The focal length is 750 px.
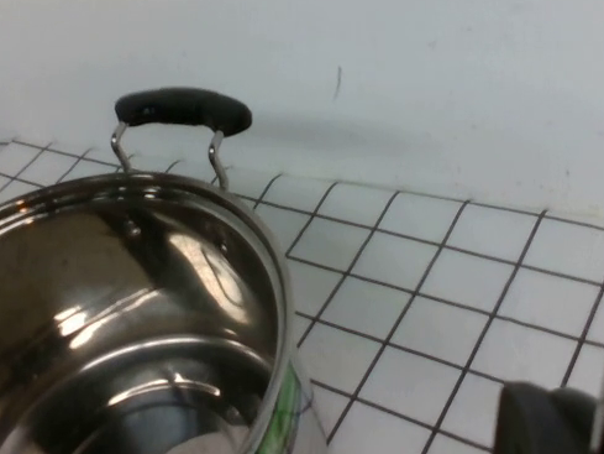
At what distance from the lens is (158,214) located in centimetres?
37.4

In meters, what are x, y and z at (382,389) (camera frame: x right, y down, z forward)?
(0.046, 0.093, 0.433)

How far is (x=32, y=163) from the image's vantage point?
25.39 inches

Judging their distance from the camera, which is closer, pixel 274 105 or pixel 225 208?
pixel 225 208

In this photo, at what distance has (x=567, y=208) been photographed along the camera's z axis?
47.3cm

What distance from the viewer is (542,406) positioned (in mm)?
105

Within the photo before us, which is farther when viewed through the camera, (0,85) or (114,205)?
(0,85)

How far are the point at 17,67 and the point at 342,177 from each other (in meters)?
0.281

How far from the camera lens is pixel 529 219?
49.1 cm

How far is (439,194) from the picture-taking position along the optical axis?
51.4 cm

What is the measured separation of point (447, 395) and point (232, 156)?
24.4 centimetres

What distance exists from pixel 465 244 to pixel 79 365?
25.1 centimetres

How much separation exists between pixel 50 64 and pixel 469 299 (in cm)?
36.3

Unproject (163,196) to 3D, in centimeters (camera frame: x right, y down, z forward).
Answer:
(-6.8, -1.5, 36.9)

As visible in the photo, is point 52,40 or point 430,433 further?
point 52,40

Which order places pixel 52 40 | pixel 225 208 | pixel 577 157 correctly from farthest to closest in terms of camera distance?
pixel 52 40
pixel 577 157
pixel 225 208

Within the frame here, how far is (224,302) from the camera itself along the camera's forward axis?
1.288ft

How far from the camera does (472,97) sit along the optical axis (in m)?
0.434

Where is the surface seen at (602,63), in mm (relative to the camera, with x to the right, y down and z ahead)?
(149, -81, 380)

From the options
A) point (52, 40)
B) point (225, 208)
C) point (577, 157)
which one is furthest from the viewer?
point (52, 40)

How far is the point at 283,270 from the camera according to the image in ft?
1.007

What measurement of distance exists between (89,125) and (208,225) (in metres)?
0.299

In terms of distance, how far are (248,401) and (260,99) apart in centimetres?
21.0
